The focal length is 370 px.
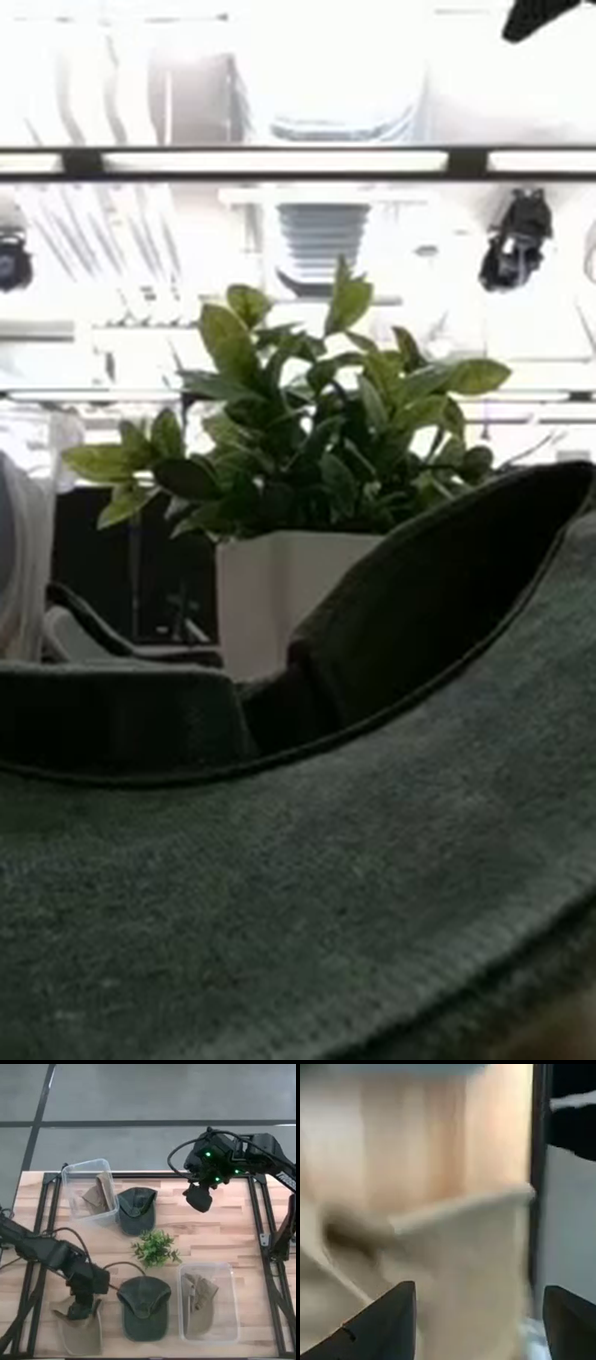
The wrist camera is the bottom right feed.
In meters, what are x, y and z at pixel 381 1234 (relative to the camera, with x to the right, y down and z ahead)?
(-0.046, 0.016, 0.254)

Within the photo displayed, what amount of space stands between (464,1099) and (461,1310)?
168 mm

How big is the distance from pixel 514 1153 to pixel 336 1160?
143 mm

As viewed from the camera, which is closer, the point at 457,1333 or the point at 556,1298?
the point at 556,1298

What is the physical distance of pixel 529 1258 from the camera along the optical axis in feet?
1.082

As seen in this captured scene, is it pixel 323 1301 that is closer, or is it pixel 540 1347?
pixel 323 1301

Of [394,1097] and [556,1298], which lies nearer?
[556,1298]

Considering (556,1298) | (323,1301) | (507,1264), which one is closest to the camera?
(556,1298)

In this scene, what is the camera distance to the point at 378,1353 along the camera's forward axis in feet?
0.212

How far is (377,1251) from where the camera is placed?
0.855 ft

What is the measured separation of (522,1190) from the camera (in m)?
0.314

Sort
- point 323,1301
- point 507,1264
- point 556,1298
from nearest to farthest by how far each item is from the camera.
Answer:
point 556,1298, point 323,1301, point 507,1264

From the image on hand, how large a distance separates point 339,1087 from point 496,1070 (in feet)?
0.398

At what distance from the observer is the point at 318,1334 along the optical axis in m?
0.234

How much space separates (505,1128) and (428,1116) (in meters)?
0.068

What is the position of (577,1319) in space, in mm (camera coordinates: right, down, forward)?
(30, 25, 81)

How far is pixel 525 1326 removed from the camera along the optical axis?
0.339m

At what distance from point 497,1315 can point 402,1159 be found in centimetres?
16.3

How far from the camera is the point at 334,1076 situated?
23.3 cm

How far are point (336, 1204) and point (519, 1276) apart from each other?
0.575ft

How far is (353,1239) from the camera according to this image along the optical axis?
24.8 centimetres

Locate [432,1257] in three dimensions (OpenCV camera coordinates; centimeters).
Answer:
(-1.2, 3.5, 28.2)

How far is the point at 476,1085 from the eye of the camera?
0.917 feet
